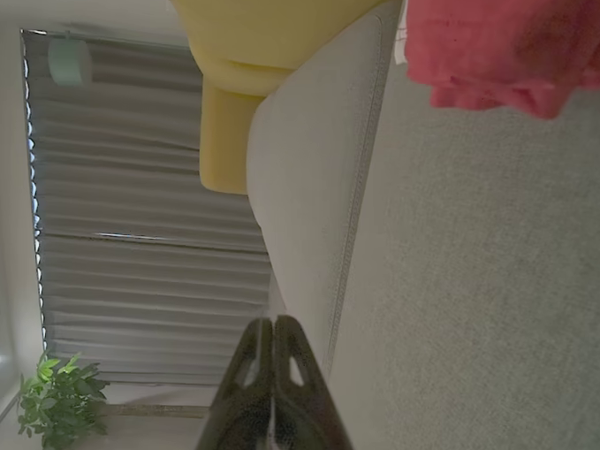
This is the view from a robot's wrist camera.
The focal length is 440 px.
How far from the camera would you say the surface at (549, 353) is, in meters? 0.161 meters.
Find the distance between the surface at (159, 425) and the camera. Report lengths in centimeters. I'd say 334.2 centimeters.
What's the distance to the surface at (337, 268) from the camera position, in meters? It's roughly 0.612 meters from the lens.
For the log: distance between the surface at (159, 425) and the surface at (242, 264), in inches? They're about 60.9 inches apart.
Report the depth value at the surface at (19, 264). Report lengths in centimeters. Somewhere near 355.4 centimeters.
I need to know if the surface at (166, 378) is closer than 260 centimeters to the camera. No.
